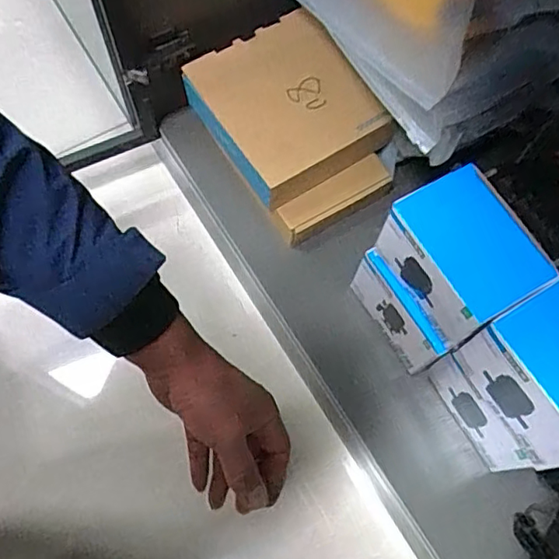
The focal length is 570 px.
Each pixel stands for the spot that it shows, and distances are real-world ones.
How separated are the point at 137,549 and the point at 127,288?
0.36m

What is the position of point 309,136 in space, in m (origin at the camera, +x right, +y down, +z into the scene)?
(0.031, -0.145, 0.578)

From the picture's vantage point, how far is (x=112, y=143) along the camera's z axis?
27.21 inches

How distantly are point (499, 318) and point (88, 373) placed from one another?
0.48m

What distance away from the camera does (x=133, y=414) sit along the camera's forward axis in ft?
2.17

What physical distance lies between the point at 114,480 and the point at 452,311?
0.42m

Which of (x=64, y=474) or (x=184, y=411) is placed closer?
(x=184, y=411)

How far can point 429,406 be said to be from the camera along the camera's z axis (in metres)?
0.59

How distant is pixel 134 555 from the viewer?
61.8cm

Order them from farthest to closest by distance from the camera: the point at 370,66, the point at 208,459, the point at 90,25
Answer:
the point at 90,25
the point at 370,66
the point at 208,459

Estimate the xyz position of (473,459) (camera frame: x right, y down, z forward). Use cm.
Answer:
(19.0, 17.5, 55.9)

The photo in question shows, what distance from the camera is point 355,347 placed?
644mm

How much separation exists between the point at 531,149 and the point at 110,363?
1.722 feet

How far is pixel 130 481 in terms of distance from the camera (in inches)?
25.28

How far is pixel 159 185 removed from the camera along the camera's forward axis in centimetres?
77.5

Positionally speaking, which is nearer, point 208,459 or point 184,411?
point 184,411

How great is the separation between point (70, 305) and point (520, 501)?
45.0cm

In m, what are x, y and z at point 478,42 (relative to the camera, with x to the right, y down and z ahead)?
(0.171, -0.204, 0.489)

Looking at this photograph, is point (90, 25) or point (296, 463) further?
point (90, 25)

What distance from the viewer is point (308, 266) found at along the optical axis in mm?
641

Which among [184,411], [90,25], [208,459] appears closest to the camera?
[184,411]

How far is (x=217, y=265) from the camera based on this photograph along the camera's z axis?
72.2 cm

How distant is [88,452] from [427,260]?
1.453 feet
